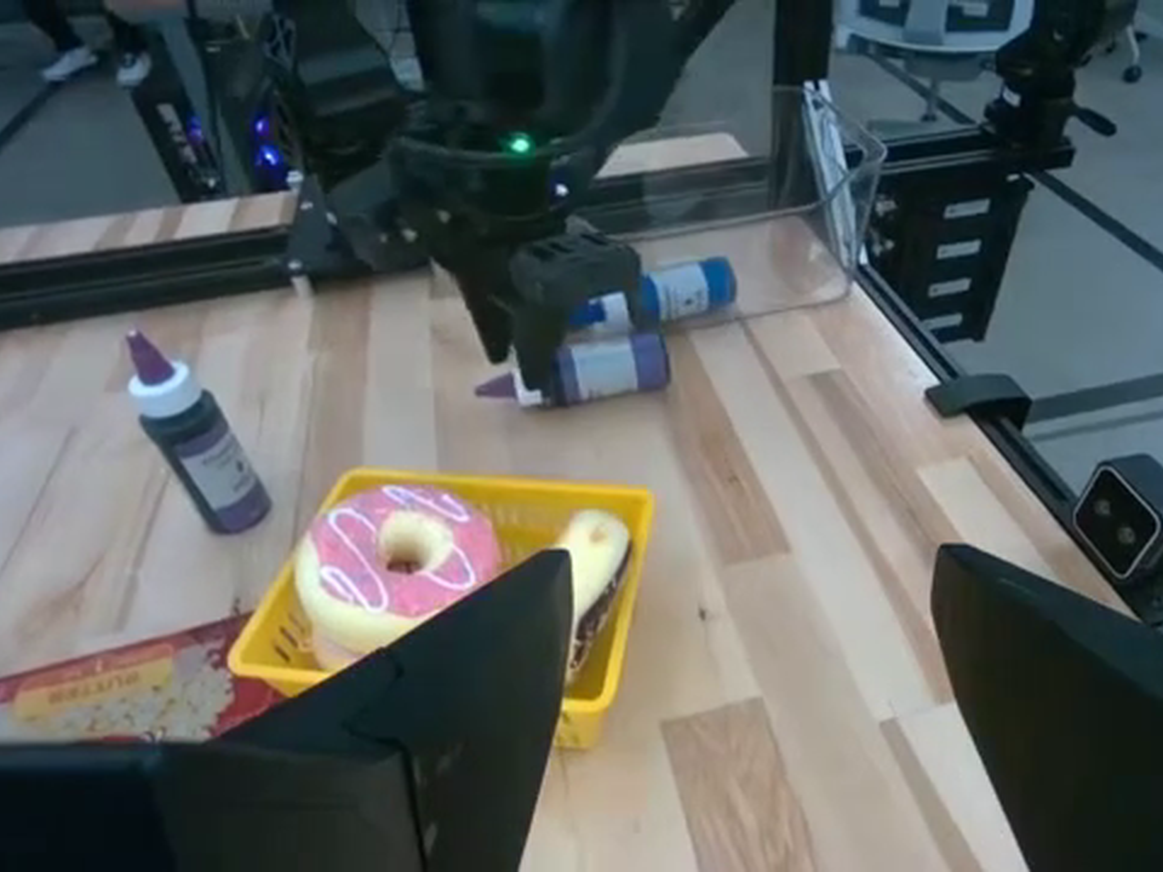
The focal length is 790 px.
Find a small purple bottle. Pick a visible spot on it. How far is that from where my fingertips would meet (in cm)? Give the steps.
Where the fingertips would meet: pixel (763, 581), depth ~ 11.0 cm
Small purple bottle: pixel (192, 437), depth ~ 38.8 cm
Forward = object depth - fingertip depth = 38.8 - 11.0 = 27.8 cm
Right of the fingertips ~ -25.8 cm
Down from the fingertips ~ -2.2 cm
Total distance = sqrt(forward**2 + right**2 + down**2) = sqrt(27.8**2 + (-25.8)**2 + (-2.2)**2) = 38.0 cm
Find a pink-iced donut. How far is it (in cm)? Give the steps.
Location: (398, 548)
Edges: (303, 605), (479, 512)
Size in the image = sqrt((479 - 303)**2 + (605 - 512)**2) = 199 px
Actual size ~ 7.9 cm
Depth = focal length * actual size / size in the image = 790 * 7.9 / 199 = 31.4 cm
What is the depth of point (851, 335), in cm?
55.9
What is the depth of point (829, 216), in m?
0.556
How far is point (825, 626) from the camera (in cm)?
37.8
